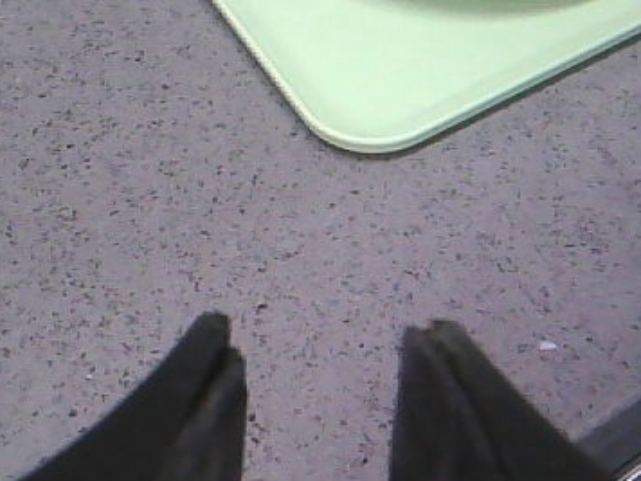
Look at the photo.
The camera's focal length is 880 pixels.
Comparing point (631,56) with point (384,263), the object at greater depth is point (631,56).
Comparing point (375,74) with point (474,283), the object at greater depth is point (375,74).
The camera sees point (625,308) at a depth of 313 mm.
The range from the camera to point (373,253) is 332 mm.
The Euclidean distance from point (375,74) to point (373,253) measures 89 mm.
The camera depth at point (58,177) is 360 mm.
